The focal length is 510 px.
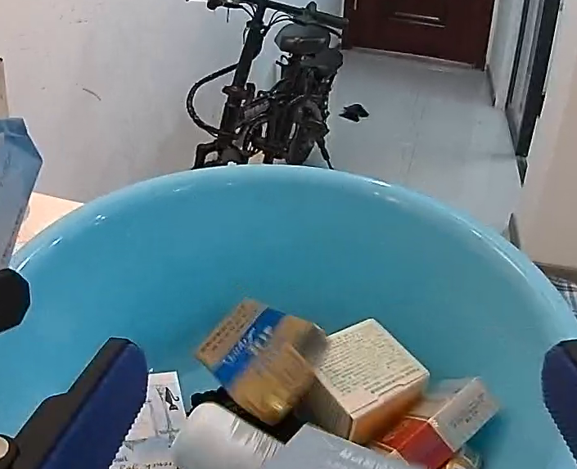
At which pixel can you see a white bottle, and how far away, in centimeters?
(223,447), 22.3 centimeters

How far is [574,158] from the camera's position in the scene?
51.45 inches

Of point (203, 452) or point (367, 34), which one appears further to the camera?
point (367, 34)

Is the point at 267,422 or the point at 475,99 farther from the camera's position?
the point at 475,99

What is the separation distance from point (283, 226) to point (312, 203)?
0.025 meters

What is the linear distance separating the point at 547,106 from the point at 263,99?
0.934 metres

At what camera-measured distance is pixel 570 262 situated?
1494 mm

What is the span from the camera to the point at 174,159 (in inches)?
70.05

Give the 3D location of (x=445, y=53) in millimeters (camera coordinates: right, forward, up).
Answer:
(1225, 3649, 1427)

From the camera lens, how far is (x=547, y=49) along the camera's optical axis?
202.8 cm

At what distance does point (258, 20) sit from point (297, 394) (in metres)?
1.177

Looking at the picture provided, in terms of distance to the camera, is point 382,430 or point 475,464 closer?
point 475,464

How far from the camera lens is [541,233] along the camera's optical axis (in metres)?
1.481

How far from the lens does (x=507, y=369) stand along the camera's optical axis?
9.53 inches

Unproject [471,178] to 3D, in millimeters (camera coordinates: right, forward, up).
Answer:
(840, 2206, 253)

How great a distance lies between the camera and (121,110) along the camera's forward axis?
4.614 ft

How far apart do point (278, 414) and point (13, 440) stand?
184mm

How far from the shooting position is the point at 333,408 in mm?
260
